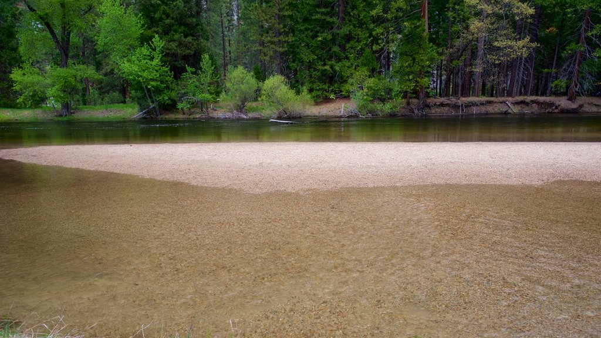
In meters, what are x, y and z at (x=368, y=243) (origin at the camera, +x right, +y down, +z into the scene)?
(0.75, 0.82, 3.79)

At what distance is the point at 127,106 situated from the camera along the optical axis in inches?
1496

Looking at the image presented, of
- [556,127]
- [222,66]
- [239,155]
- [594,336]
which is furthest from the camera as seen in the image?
[222,66]

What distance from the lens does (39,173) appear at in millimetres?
8117

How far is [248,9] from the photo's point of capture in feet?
130

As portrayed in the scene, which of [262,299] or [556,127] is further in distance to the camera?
[556,127]

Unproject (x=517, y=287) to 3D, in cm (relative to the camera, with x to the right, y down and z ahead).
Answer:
(180, 98, 285)

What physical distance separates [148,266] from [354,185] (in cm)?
397

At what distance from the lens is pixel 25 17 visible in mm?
37219

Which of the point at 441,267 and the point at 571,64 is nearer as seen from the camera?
the point at 441,267

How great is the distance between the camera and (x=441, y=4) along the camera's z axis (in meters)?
37.0

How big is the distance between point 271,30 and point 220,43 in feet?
67.3

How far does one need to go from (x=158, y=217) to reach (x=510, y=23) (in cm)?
4333

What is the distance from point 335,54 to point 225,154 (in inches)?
1237

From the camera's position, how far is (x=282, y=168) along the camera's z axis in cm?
798

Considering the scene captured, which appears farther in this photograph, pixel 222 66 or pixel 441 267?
pixel 222 66

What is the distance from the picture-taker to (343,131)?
17844 mm

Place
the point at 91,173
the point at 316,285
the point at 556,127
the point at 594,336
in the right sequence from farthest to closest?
the point at 556,127, the point at 91,173, the point at 316,285, the point at 594,336

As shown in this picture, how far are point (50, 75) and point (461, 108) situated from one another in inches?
1540

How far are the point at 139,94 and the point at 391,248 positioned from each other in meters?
38.2

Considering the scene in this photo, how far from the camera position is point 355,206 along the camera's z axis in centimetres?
515

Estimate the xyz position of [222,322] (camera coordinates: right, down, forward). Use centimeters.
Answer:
(-55, 110, 246)

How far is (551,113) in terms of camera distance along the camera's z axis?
1185 inches
